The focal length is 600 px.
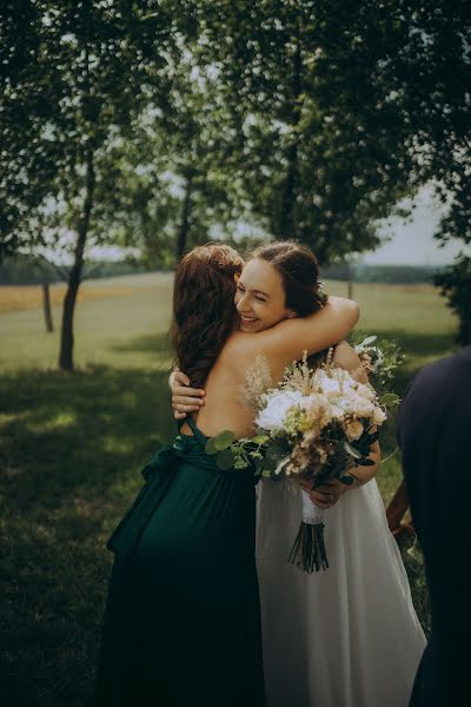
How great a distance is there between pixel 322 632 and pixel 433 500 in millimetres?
1892

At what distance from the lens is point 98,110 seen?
30.7 feet

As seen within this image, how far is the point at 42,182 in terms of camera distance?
10.6 metres

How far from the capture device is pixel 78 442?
31.0 ft

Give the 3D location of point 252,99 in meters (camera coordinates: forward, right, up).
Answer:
(10.91, 0.31, 4.61)

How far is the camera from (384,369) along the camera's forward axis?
3.42m

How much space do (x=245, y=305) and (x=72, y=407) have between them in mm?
9601

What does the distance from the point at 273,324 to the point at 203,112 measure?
10.3m

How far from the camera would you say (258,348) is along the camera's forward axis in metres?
2.97

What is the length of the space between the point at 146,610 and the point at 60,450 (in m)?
6.52

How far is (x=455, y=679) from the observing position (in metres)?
1.81

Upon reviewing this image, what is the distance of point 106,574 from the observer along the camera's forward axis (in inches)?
210

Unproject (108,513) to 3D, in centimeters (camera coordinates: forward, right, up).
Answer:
(666, -140, -177)

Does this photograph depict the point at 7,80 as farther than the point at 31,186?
No

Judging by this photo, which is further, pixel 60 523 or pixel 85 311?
pixel 85 311

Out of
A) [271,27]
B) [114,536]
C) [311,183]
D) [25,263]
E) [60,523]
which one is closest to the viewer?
[114,536]

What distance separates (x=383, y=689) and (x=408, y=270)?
28909mm

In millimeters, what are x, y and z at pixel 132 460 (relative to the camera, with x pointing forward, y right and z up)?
(8570, -1470, -1521)

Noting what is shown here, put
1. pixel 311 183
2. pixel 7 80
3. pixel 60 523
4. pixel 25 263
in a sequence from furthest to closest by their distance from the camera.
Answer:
1. pixel 25 263
2. pixel 311 183
3. pixel 7 80
4. pixel 60 523

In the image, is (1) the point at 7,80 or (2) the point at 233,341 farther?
(1) the point at 7,80

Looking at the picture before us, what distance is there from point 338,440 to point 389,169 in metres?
9.37

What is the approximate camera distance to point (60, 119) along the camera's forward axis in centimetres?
923

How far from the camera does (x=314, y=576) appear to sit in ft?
10.9
